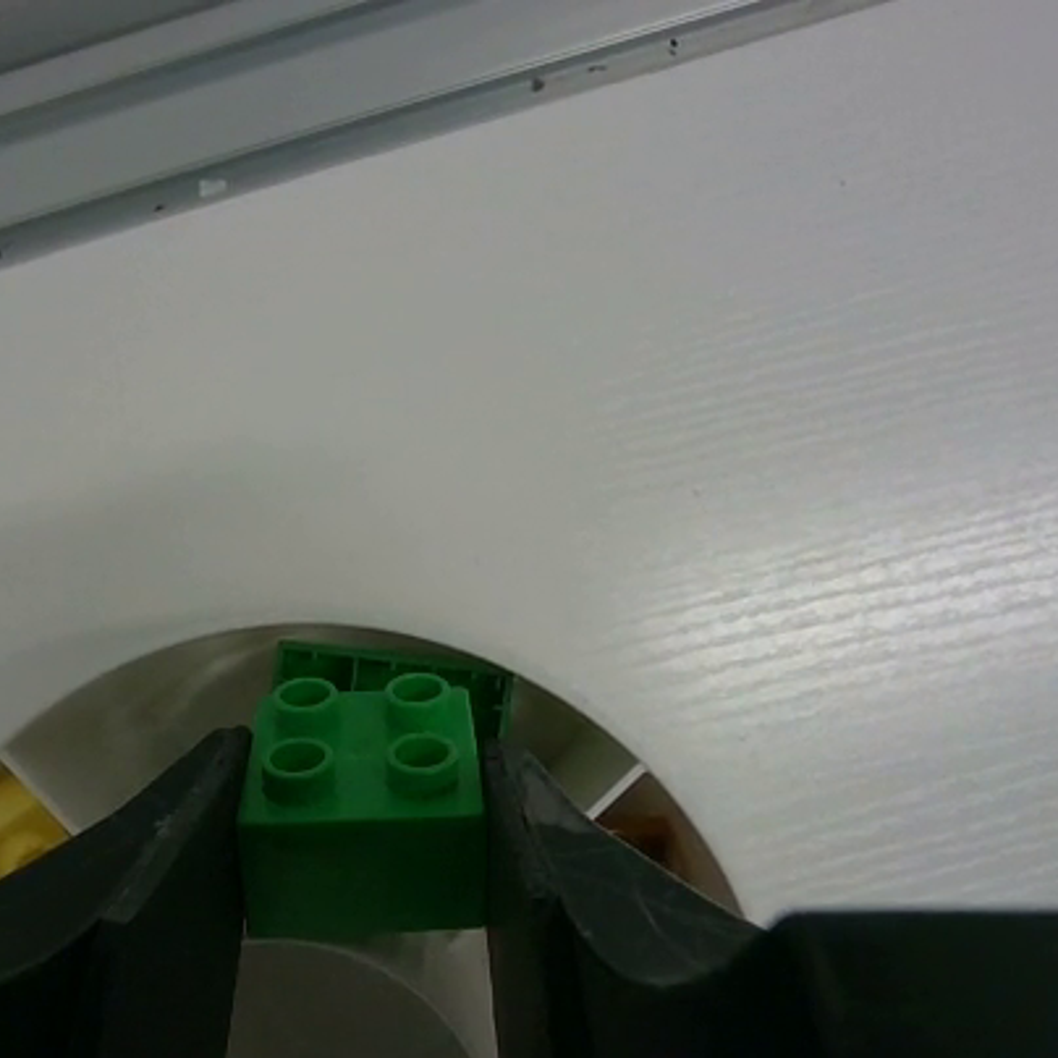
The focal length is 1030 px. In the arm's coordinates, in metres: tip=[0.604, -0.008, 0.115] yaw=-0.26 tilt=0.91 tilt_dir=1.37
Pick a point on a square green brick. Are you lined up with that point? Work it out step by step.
Square green brick: pixel (360, 800)
Where the gripper would land if it went straight down: (364, 755)
Gap right in the image ≈ 0.002 m
Gap up in the image ≈ -0.004 m
Image right, in the arm's axes = (cos(yaw), sin(yaw)) = (cos(-0.26), sin(-0.26)) = (0.966, -0.257)
Image up, in the arm's axes = (-sin(yaw), cos(yaw)) = (0.257, 0.966)
Move = gap right * image right + gap up * image up = 0.002 * (0.966, -0.257) + (-0.004) * (0.257, 0.966) = (0.001, -0.004) m
New position = tip + move = (0.604, -0.008) + (0.001, -0.004) = (0.605, -0.012) m
Length of the move = sqrt(0.001^2 + (-0.004)^2) = 0.004 m
Lined up (within 0.02 m)? 0.004 < 0.02, so yes
